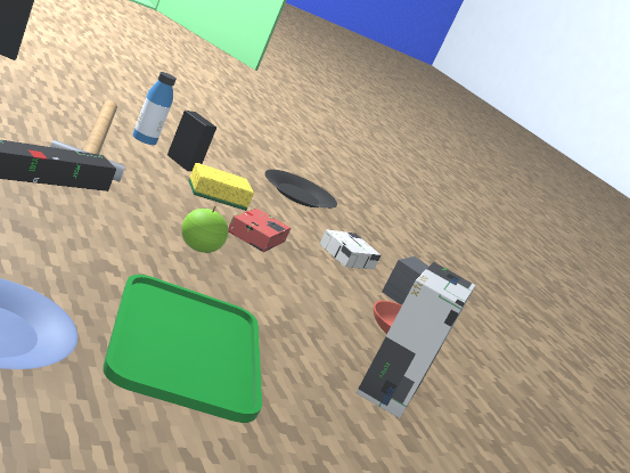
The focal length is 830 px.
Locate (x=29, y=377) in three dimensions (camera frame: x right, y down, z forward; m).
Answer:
(-0.266, 0.132, 0.783)

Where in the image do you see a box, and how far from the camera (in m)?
(350, 250), 1.391 m

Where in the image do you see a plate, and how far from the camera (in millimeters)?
(300, 189), 1670 millimeters

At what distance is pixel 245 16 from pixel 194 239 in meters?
1.58

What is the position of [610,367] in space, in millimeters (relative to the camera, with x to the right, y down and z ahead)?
(556, 246, 1515)

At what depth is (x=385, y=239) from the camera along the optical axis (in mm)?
1629

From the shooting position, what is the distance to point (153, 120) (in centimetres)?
151.5

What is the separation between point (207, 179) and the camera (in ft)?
4.57

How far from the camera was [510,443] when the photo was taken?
106.6 centimetres

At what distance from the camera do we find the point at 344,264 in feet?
4.58

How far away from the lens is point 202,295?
41.47 inches

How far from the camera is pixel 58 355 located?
807mm

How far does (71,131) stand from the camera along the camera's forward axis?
1.42m
